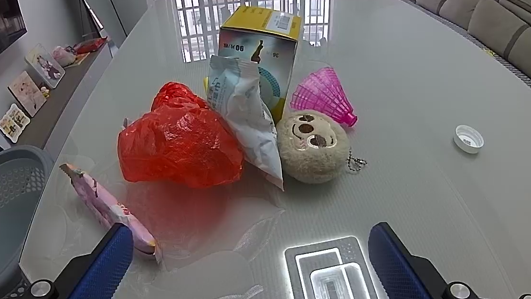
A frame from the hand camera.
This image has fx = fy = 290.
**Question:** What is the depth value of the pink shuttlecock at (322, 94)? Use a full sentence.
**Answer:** Seen from the camera, the pink shuttlecock at (322, 94) lies at a depth of 30.8 cm.

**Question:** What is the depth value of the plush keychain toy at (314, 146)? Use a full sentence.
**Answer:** Seen from the camera, the plush keychain toy at (314, 146) lies at a depth of 23.4 cm.

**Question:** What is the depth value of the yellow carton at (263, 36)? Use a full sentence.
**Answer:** Seen from the camera, the yellow carton at (263, 36) lies at a depth of 22.0 cm.

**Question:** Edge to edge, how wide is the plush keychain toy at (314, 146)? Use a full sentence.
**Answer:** The span of the plush keychain toy at (314, 146) from edge to edge is 6.1 cm.

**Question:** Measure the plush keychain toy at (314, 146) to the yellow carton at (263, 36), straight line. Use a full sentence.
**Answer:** The straight-line distance between the plush keychain toy at (314, 146) and the yellow carton at (263, 36) is 9.7 cm.

